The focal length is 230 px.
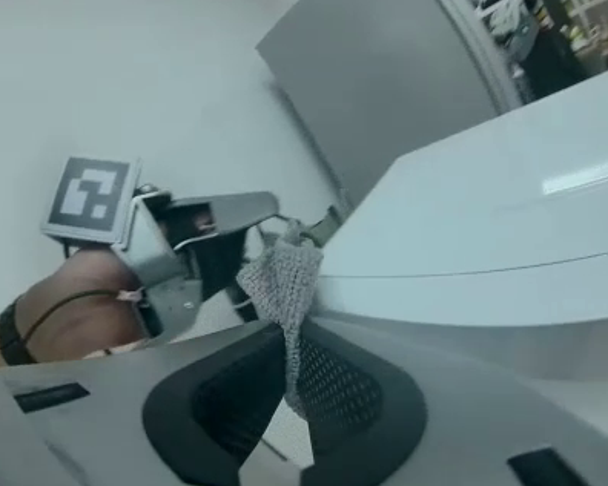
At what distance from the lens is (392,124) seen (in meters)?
0.640

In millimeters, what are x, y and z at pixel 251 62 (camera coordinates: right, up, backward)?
(-229, 785, -809)

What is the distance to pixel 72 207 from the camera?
10.8cm

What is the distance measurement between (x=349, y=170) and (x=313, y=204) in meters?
0.215

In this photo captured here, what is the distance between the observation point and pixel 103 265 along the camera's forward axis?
0.121m

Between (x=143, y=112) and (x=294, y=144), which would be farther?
(x=294, y=144)

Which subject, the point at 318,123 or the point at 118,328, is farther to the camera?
the point at 318,123

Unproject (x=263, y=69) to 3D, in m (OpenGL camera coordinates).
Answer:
(-0.178, 0.770, -0.849)

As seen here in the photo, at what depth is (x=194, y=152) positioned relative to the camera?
64.8 cm

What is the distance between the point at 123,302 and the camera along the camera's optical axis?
0.130 metres

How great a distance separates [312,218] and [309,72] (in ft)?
1.801

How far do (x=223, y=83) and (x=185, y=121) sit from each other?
0.826 ft

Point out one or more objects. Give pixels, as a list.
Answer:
- cloth (286, 282)

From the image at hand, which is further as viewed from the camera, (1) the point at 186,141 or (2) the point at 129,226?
(1) the point at 186,141

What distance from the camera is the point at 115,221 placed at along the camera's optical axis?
121 mm

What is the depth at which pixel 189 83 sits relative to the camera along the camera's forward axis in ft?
2.085

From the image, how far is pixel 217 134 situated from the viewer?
0.703 meters

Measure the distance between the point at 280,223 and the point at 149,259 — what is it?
70.4 cm
